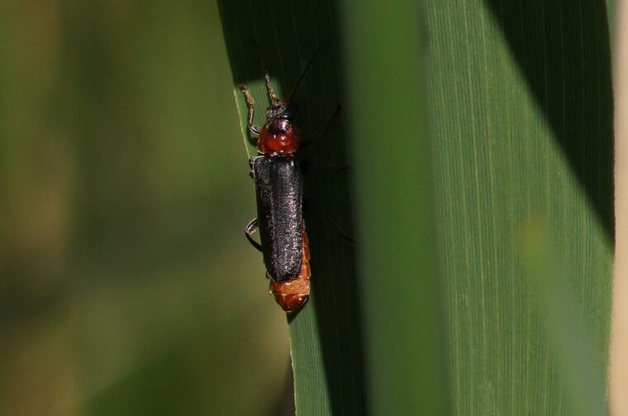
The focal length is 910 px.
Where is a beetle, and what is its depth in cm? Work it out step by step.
Position in the image: (279, 200)
Edges: (267, 73), (289, 311)
Size in pixels = sqrt((289 - 267)**2 + (311 - 73)**2) = 239 px
Actual size ~ 1.2 cm
Depth = focal length * actual size / size in pixels = 910 * 1.2 / 239 = 4.6 cm
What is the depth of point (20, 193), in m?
0.05
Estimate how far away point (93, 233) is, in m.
0.05
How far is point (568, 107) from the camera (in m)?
0.03
